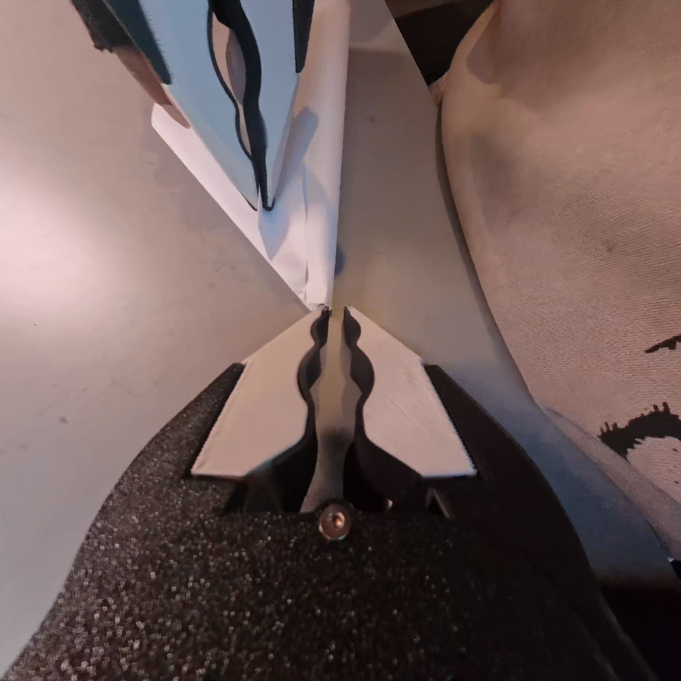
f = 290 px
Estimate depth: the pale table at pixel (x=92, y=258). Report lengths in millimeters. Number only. 171
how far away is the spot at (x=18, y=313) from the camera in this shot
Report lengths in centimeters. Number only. 16.2
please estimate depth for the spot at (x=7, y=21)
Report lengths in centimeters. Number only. 22.4
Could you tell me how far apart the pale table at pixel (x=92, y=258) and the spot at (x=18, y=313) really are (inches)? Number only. 1.9
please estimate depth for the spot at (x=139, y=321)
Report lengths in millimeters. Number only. 161
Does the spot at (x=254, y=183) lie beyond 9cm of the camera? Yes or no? Yes
